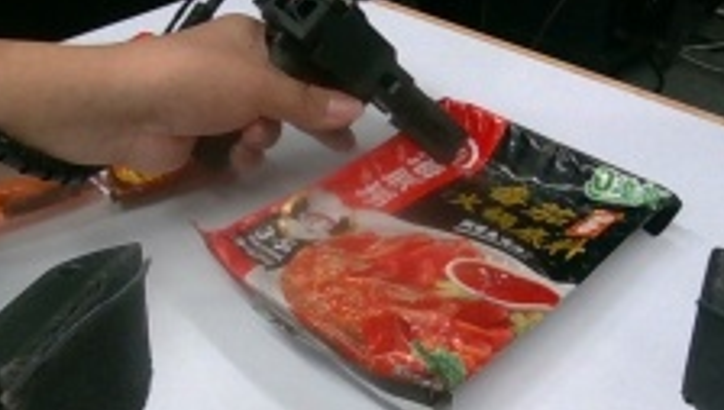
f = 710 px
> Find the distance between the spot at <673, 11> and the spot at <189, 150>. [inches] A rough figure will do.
61 in
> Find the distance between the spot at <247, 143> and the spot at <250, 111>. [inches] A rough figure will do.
1 in
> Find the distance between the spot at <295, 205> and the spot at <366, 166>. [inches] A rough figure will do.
2 in
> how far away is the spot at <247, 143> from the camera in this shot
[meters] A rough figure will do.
0.37 m
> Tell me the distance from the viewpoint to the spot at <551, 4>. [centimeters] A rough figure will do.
161 cm
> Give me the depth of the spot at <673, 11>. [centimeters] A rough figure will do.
162 cm
